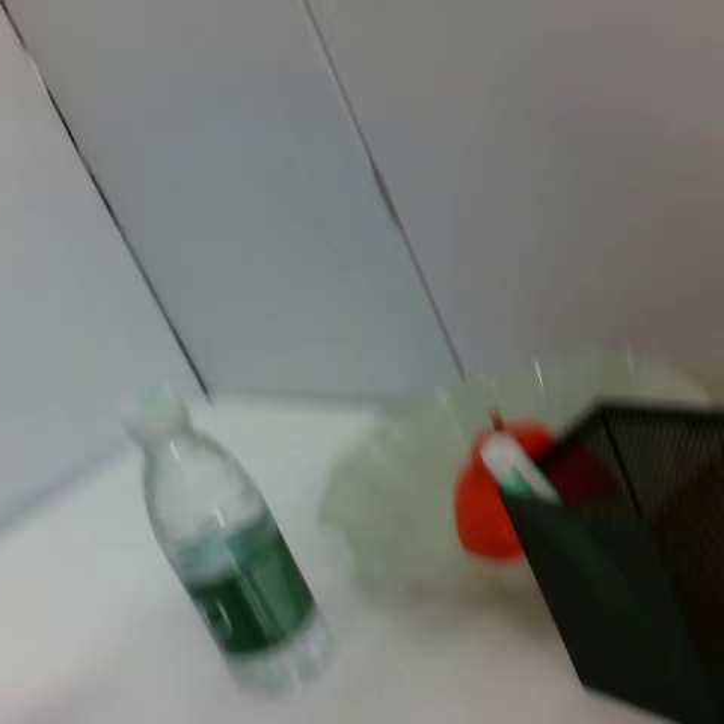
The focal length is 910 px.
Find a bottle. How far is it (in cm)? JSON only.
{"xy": [228, 572], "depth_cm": 46.4}
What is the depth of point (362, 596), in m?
0.543
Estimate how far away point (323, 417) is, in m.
0.824
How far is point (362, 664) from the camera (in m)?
0.486
